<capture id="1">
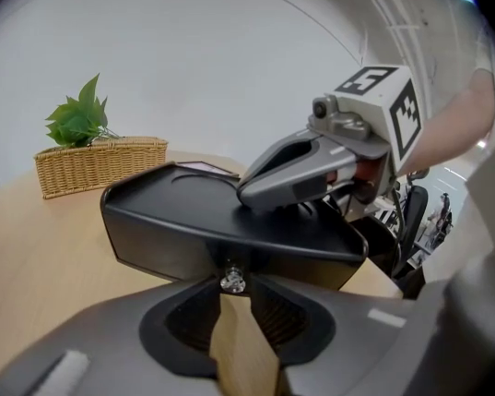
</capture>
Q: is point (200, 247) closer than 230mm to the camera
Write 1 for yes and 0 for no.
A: 1
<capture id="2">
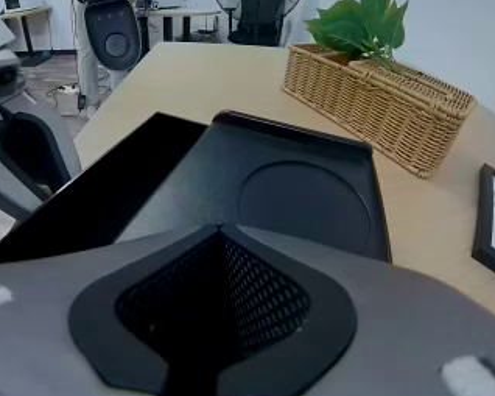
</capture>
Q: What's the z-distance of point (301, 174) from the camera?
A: 169mm.
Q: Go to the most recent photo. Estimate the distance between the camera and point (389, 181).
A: 283mm.
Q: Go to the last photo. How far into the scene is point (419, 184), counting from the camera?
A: 284mm.
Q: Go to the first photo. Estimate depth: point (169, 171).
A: 179mm.
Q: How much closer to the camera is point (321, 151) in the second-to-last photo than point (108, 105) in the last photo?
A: 219mm.
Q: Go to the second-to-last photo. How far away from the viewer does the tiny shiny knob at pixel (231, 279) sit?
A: 94mm.
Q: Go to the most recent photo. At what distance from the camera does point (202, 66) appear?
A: 492mm.
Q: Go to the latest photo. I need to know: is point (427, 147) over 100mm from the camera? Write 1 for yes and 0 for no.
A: 1
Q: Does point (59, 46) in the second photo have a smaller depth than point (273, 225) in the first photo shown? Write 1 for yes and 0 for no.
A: 0
